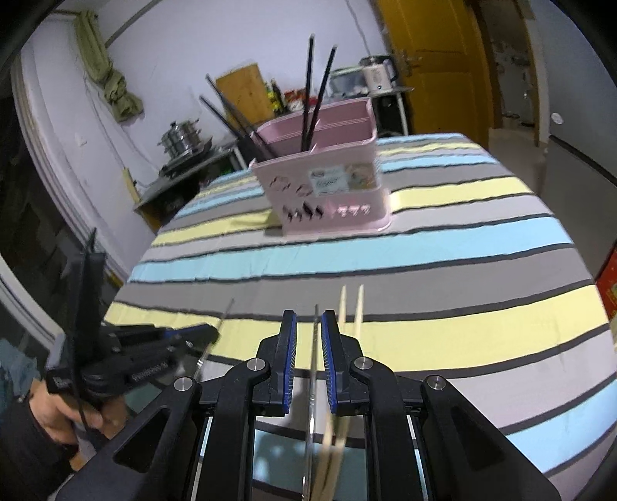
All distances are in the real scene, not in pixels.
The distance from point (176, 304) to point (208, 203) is 302 mm.
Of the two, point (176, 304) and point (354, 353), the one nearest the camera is point (354, 353).
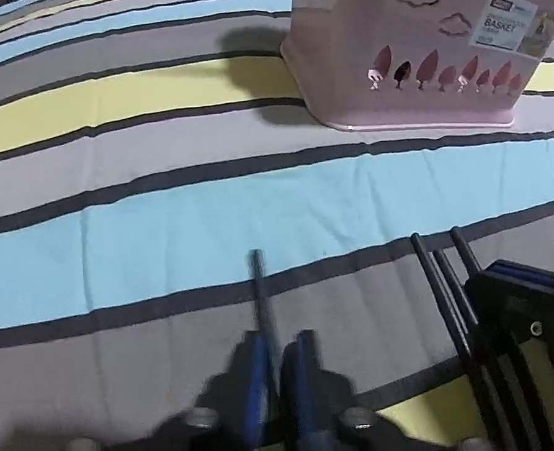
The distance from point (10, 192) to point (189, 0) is 217 mm.
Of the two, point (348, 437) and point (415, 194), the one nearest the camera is point (348, 437).
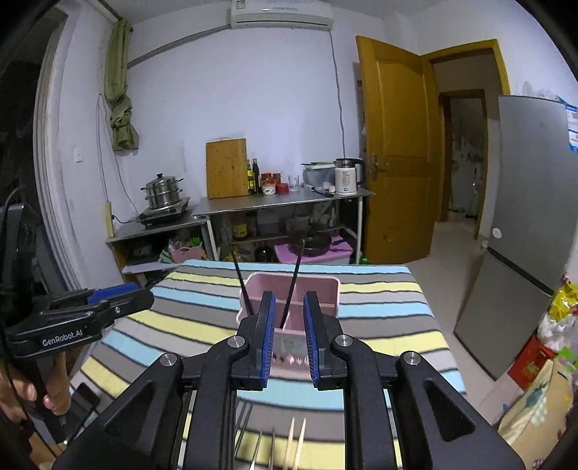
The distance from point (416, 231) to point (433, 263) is 393 mm.
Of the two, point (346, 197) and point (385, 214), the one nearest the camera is point (346, 197).
